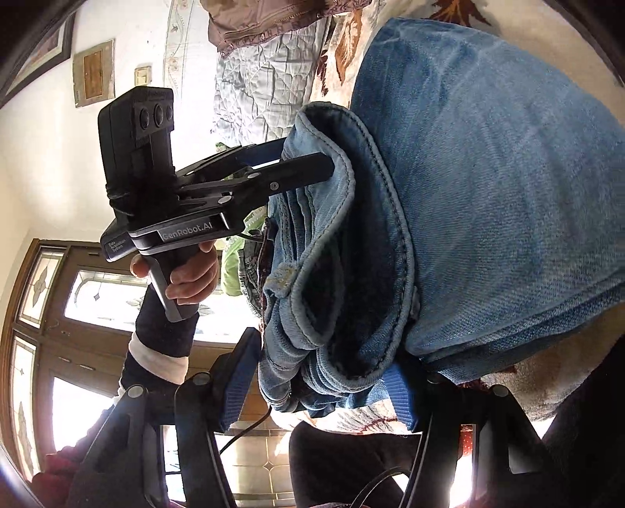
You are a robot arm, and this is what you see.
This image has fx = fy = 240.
From the lens, the spot at (383,462) is about 11.6 in away.
The camera is separated from the spot at (389,196) by 4.2 in.
Between the spot at (386,415) and the spot at (115,211), the more distant from the lens is the spot at (386,415).
The camera's distance to the spot at (350,90) comes out to 8.8 in.
